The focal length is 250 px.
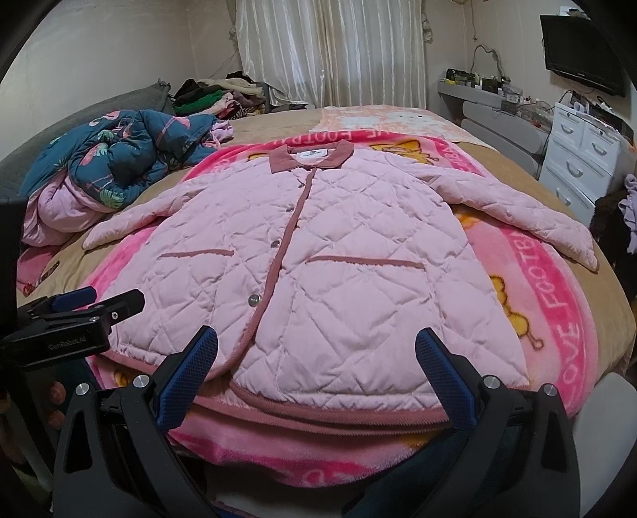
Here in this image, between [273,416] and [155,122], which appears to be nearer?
[273,416]

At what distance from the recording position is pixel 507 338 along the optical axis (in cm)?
16.8

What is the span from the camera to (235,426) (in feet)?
0.646

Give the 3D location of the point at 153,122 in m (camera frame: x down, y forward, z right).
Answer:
(-0.560, 0.702, -0.655)

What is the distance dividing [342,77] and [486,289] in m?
2.827

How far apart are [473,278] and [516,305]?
8.0 cm

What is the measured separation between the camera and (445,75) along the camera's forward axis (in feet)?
6.447

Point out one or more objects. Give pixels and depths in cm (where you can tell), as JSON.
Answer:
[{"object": "wall TV", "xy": [581, 52]}, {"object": "jacket", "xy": [331, 256], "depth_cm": 29.8}]

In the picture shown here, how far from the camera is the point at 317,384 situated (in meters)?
0.184

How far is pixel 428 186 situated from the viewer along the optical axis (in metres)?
0.406

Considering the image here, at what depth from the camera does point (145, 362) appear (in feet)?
0.715

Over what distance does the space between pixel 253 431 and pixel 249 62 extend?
3.102 m

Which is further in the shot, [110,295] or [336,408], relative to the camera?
[110,295]

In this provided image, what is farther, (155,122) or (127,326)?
(155,122)

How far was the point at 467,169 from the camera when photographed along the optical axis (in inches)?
20.77

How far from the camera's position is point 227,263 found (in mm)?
305

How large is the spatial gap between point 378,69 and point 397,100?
44.7 cm

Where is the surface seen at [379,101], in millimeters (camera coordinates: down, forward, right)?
(-1857, 2329, 727)
